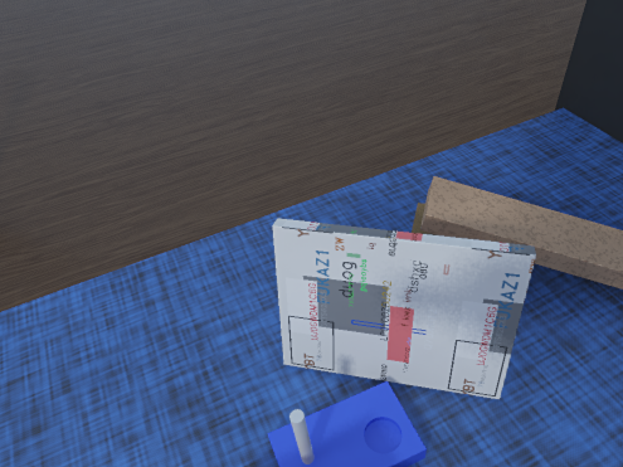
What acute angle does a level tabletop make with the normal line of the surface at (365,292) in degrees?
15°

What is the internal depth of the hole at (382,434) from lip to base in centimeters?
0.5 centimetres

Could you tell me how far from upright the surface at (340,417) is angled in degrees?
90°

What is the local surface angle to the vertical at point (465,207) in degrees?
78°

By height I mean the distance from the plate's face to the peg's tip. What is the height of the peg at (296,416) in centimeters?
6.2 centimetres

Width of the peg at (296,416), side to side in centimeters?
0.8 centimetres

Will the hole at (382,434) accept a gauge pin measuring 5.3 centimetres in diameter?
No

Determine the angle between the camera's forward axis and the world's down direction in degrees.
47°

